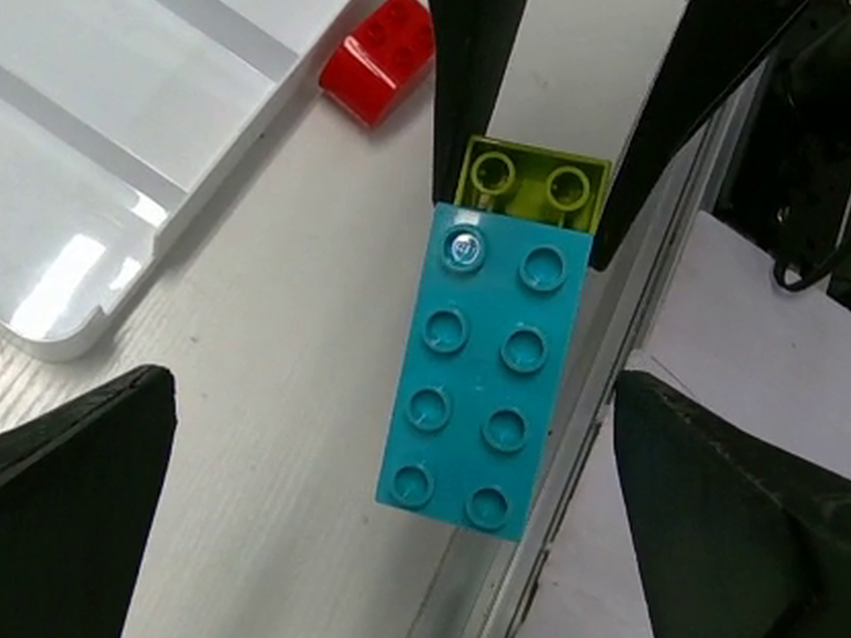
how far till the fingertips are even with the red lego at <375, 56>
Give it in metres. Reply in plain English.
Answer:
The approach-axis offset between the TCP and the red lego at <375, 56> is 0.221 metres.
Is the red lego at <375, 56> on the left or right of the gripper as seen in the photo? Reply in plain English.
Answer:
Measured against the claw, the red lego at <375, 56> lies left.
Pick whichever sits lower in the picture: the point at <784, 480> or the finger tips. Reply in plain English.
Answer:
In the picture, the point at <784, 480> appears lower than the finger tips.
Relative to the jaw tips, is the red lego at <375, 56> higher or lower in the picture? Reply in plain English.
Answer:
The red lego at <375, 56> is higher in the picture.
